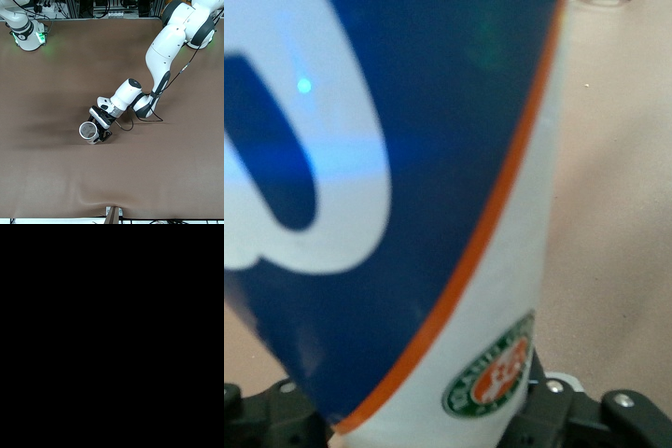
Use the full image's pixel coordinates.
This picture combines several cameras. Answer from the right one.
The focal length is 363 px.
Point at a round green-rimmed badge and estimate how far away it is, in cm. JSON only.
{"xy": [490, 369], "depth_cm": 8.3}
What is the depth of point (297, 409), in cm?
9.0
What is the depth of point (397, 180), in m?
0.063
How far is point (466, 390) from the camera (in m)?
0.082
